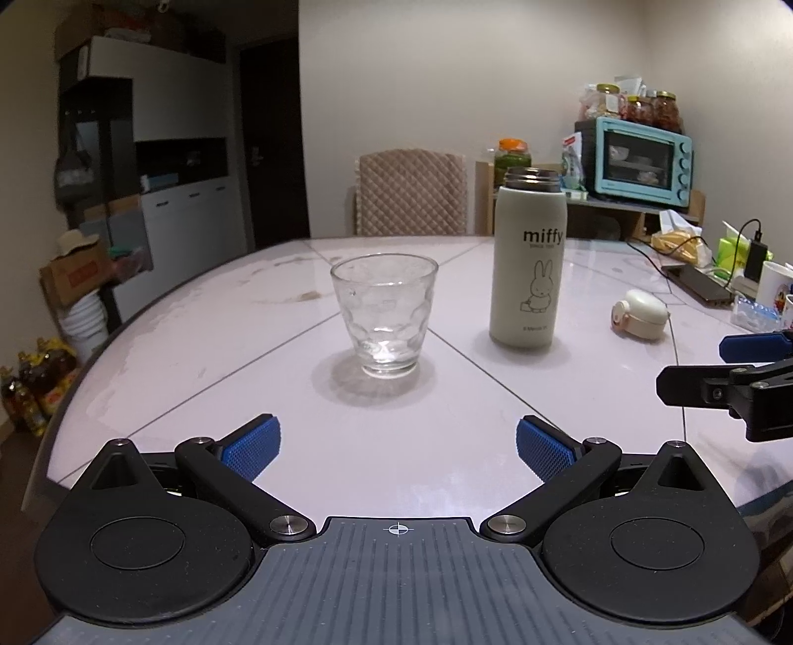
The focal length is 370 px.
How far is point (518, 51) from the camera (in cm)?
117.9
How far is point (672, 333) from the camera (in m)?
0.358
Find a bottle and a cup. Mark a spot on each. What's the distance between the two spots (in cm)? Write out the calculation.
Bottle: pixel (533, 202), depth ≈ 28.1 cm
Cup: pixel (384, 292), depth ≈ 26.1 cm
Offset across the image ≈ 14.4 cm
Depth offset = 28.1 − 26.1 = 2.0 cm
Straight-line distance = √(offset across the image² + depth offset²) = √(14.4² + 2.0²) = 14.5 cm
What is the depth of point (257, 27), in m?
2.232
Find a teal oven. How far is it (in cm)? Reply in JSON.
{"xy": [629, 160], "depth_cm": 108.6}
